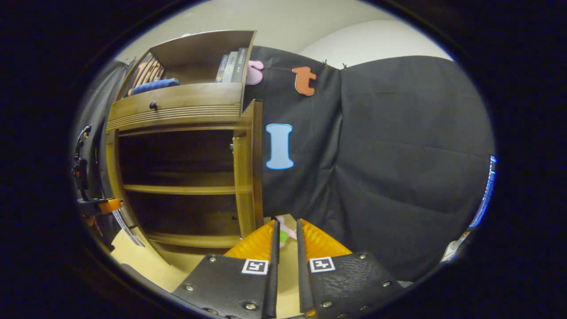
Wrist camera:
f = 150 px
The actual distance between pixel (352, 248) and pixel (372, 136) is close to 90 cm.
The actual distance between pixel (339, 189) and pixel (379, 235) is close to 48 cm.
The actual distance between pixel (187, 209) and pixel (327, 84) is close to 140 cm.
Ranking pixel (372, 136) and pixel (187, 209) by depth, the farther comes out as pixel (372, 136).
